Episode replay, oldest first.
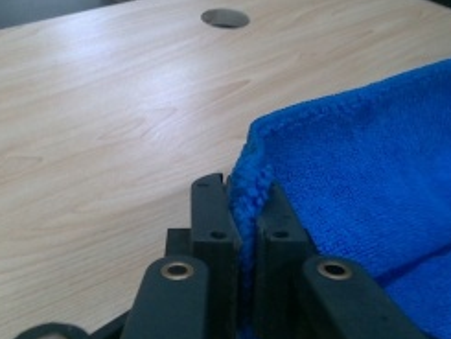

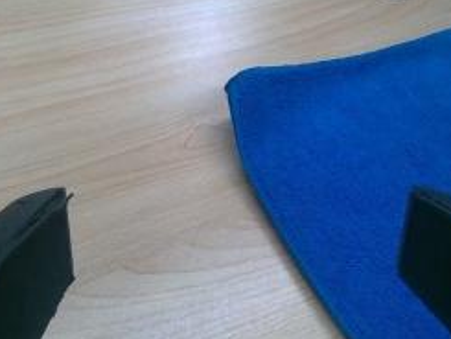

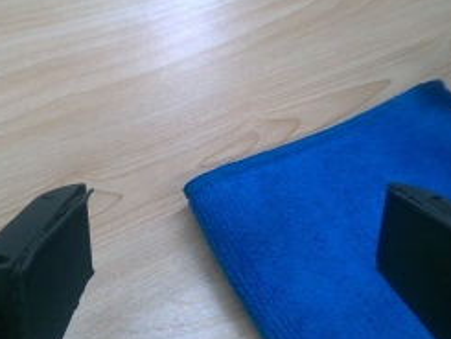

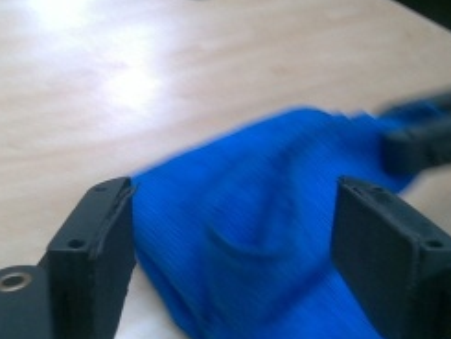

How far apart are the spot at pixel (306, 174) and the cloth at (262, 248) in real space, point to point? 40 millimetres
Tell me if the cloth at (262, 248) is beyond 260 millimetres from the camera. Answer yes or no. no
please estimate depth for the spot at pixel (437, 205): 266 millimetres
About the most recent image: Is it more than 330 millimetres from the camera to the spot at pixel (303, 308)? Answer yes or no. no
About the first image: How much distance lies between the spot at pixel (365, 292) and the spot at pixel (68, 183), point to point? 194 millimetres
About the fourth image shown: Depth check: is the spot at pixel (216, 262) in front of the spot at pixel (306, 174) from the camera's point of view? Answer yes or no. yes
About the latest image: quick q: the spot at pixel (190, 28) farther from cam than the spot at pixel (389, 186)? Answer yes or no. yes
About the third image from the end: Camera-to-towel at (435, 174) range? 240 millimetres
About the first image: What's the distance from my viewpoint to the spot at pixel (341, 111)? 162 millimetres
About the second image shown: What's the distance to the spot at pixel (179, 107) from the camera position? 228 millimetres
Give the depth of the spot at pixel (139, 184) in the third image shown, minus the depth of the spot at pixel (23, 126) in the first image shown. -84 millimetres
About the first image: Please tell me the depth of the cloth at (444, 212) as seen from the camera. 186 millimetres
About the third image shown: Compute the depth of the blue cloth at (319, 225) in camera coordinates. 170 millimetres
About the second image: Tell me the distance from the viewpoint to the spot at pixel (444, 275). 86 millimetres
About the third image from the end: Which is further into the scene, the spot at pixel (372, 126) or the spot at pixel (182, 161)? the spot at pixel (372, 126)
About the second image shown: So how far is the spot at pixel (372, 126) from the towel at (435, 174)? 44 millimetres
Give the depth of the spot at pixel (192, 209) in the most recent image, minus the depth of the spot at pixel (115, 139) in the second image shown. -29 millimetres
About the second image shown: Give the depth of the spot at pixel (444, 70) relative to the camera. 303 millimetres
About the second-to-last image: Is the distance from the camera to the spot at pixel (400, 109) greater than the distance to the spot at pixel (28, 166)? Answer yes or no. yes
